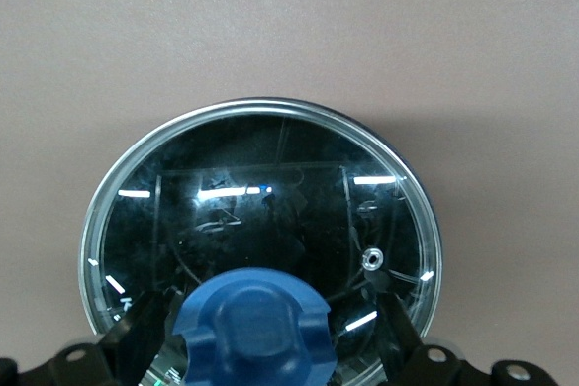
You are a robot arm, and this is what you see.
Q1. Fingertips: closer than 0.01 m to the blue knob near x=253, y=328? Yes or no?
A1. no

